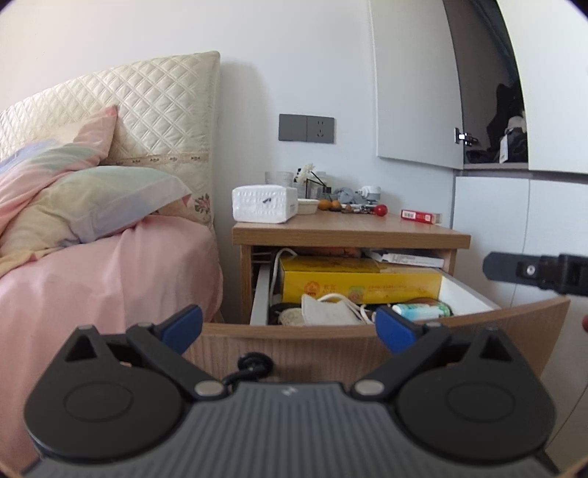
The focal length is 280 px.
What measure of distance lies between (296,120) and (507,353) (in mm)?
826

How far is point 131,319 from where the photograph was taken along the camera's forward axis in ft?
0.73

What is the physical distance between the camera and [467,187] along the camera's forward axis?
0.78 metres

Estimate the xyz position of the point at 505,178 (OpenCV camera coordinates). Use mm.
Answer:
(622, -191, 590)

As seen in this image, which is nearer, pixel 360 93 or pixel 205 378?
pixel 205 378

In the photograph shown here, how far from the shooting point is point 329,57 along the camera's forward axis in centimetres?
73.4

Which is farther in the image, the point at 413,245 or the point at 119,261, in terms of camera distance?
the point at 413,245

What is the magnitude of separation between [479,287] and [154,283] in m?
0.88

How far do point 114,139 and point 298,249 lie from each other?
602 millimetres

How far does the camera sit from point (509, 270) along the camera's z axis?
12.6 cm

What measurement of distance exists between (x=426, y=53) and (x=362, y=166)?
1.739ft

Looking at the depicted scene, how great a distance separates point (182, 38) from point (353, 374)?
1.02 m

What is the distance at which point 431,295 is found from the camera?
16.47 inches

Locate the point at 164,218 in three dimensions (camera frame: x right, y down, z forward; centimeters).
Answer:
(-26.3, -5.3, 51.6)

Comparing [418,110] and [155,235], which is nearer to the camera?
[155,235]

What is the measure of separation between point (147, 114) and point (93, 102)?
0.732 feet

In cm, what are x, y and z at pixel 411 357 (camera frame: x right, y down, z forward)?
(3.6, 3.4, 7.1)

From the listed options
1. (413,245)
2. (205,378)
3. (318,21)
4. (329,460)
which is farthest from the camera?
(318,21)

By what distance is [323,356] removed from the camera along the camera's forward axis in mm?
167

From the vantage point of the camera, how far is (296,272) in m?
0.37

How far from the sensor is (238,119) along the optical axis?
2.489ft

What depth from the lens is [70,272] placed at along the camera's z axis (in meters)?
0.21

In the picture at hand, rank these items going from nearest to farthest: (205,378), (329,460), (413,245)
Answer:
(329,460) < (205,378) < (413,245)
